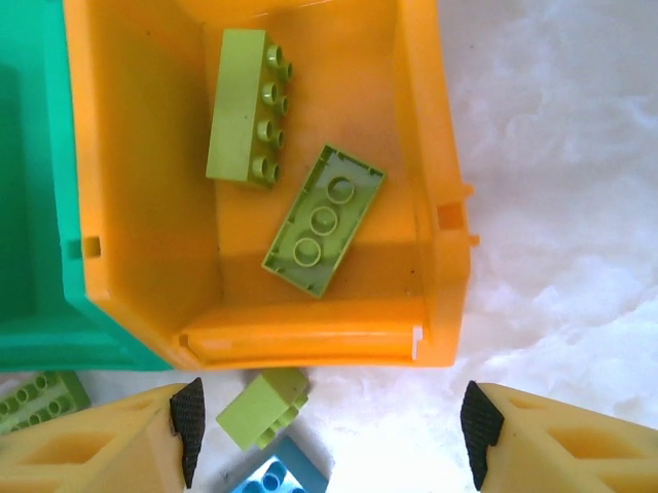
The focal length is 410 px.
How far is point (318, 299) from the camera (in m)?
0.195
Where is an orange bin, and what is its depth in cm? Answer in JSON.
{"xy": [179, 240], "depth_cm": 17.3}
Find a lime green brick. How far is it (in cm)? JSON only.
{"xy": [272, 400], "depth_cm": 17.3}
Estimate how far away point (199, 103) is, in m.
0.196
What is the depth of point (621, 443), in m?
0.065
